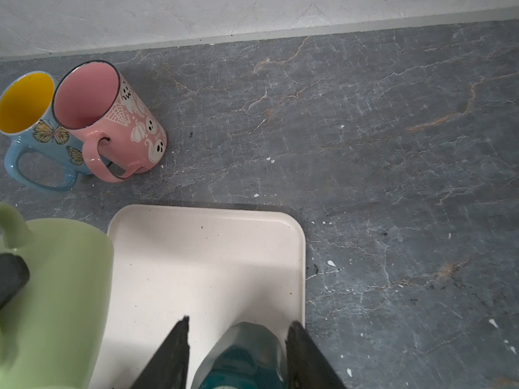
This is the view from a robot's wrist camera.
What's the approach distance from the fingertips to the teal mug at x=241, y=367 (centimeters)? Roughly 3.7 cm.
